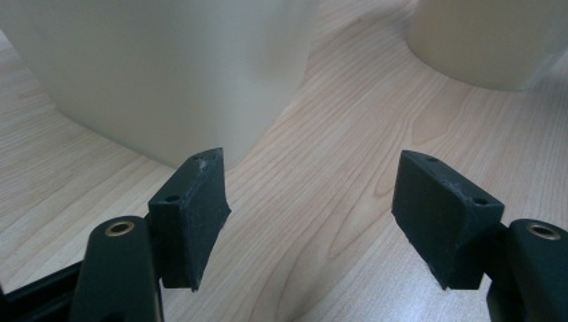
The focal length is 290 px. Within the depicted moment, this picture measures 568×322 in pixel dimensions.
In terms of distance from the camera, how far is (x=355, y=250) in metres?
0.148

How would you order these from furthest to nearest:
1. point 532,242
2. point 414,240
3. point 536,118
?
point 536,118 → point 414,240 → point 532,242

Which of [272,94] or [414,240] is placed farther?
[272,94]

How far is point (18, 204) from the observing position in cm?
14.8

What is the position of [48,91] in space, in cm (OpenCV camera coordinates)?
(-14.0, -4.1, 17.2)

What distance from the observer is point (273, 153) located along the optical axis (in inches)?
7.29

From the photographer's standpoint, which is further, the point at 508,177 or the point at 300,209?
the point at 508,177

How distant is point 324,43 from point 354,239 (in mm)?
204

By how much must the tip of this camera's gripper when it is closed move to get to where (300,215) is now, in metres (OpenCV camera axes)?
(-0.001, 0.022, 0.045)

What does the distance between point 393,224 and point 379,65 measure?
0.165 metres

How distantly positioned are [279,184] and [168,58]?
0.090 metres

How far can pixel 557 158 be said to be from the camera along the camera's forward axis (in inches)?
8.07

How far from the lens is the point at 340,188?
0.564 ft

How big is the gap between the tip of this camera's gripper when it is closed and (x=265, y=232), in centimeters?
5.1

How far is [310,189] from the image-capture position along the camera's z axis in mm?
170

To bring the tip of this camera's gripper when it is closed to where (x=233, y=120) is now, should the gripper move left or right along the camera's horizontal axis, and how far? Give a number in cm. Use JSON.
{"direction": "left", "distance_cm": 3.5}

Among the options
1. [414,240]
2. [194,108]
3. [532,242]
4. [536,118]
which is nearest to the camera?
[532,242]

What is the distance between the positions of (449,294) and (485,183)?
8.5cm

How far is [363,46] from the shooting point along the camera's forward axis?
0.287 metres

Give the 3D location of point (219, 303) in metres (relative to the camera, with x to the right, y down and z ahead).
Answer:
(-0.028, 0.062, 0.126)

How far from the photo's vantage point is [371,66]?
0.865 ft

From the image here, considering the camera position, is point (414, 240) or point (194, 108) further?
point (194, 108)

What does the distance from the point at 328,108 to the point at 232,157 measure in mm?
91

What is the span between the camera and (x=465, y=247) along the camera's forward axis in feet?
0.235

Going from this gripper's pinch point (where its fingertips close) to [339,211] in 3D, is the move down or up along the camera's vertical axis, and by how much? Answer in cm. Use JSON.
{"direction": "down", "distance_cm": 2.0}

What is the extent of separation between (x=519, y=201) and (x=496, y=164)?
0.097 ft

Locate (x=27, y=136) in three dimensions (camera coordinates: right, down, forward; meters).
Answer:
(-0.157, -0.015, 0.177)
